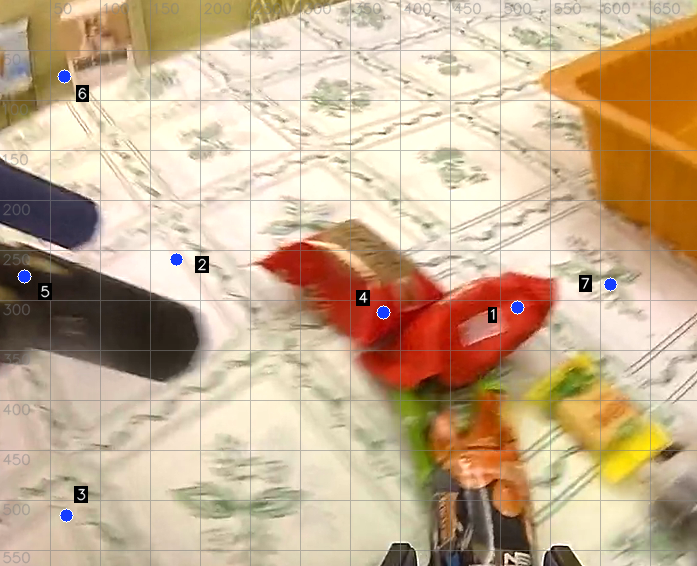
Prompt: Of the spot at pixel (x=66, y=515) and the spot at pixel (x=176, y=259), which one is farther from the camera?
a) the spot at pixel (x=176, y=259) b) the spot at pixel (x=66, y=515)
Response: a)

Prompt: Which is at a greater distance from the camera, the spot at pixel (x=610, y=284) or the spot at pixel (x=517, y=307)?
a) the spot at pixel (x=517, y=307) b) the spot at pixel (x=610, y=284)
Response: b)

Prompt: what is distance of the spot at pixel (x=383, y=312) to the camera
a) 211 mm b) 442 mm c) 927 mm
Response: a)

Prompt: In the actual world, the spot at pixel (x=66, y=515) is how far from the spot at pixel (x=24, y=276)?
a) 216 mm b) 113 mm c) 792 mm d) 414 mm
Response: b)

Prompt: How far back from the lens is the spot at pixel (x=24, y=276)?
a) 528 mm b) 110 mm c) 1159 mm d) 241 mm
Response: b)

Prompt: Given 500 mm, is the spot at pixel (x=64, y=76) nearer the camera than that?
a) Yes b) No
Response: b)

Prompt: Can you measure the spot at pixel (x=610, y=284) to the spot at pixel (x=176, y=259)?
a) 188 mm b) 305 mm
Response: a)

